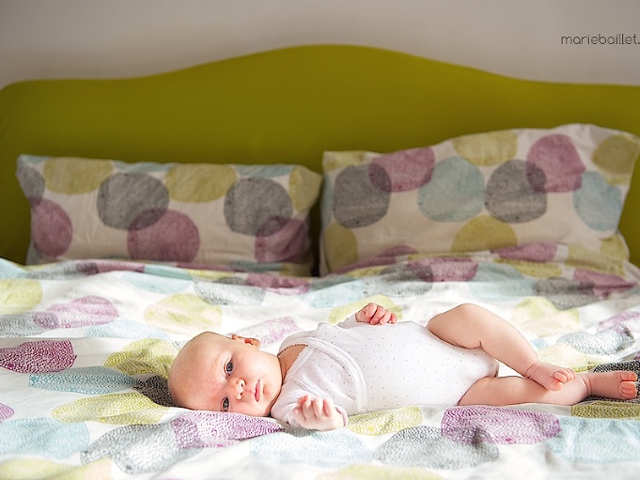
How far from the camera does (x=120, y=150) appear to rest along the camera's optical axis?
2.55m

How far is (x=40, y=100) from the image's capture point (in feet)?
8.45

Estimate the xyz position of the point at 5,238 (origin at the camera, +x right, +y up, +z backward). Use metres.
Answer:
(-1.06, 0.01, -2.61)

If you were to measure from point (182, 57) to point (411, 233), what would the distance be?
3.53 ft

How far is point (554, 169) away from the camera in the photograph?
2.13m

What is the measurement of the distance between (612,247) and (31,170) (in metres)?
1.72

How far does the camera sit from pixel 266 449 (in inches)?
39.6

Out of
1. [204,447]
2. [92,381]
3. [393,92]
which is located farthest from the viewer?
[393,92]

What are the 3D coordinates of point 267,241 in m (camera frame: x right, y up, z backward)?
(-0.15, -0.01, -2.22)

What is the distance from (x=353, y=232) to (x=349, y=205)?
8cm

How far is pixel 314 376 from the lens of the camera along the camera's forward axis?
1228 millimetres

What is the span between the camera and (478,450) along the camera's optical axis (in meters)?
1.01

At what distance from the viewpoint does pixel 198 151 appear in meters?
2.51

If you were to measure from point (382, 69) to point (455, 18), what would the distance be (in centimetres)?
31

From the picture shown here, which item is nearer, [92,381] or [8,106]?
[92,381]

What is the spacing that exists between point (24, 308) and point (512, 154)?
1.33 meters

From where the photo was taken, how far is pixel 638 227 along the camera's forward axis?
237cm

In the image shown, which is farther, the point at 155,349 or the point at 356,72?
the point at 356,72

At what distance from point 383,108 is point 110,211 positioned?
90cm

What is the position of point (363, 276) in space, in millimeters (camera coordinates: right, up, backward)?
(111, -94, -1980)

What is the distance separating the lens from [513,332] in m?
1.27

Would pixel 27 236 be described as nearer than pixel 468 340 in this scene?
No

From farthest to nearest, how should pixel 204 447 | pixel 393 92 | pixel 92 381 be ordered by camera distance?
pixel 393 92 → pixel 92 381 → pixel 204 447
